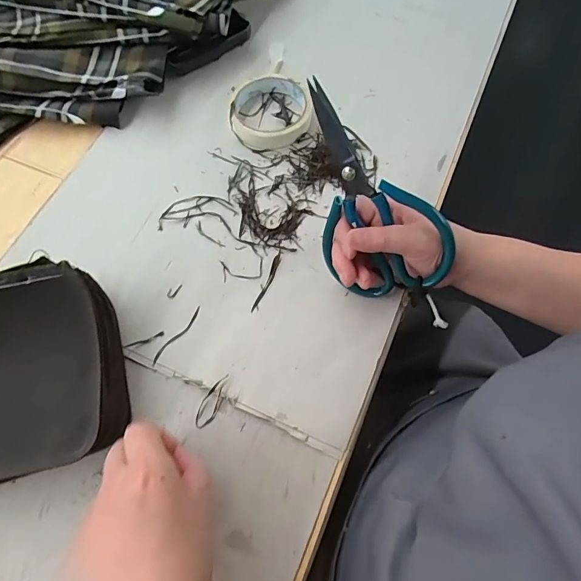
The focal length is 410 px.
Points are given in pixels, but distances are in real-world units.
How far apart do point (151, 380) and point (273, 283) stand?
5.40 inches

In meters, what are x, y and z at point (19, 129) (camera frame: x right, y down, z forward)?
(-0.298, -0.177, 0.443)

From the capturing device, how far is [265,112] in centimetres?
46.5

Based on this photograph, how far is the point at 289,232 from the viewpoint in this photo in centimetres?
40.3

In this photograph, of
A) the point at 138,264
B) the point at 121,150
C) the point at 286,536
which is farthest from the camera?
the point at 121,150

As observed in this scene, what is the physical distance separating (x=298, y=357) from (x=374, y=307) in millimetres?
84

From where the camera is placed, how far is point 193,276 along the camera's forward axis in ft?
1.267

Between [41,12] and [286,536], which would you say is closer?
[286,536]

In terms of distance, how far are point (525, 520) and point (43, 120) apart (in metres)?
0.544

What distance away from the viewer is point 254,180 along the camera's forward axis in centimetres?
42.8

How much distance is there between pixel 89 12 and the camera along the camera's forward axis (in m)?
0.460

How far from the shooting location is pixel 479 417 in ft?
0.808

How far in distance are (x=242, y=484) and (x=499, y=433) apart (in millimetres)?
189

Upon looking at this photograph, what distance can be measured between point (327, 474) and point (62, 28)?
21.89 inches

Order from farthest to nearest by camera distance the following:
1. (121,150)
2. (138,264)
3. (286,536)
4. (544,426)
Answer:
(121,150)
(138,264)
(286,536)
(544,426)

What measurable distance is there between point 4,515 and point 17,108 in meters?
0.398

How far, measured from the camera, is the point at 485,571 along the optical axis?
0.195m

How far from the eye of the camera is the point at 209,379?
34.9 centimetres

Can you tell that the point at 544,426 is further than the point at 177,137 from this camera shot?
No

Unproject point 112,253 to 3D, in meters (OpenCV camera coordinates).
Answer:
(-0.172, -0.035, 0.392)

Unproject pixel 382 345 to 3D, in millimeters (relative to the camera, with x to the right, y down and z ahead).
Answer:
(80, 48, 361)

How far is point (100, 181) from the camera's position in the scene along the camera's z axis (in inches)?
16.81

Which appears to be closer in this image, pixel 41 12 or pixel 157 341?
pixel 157 341
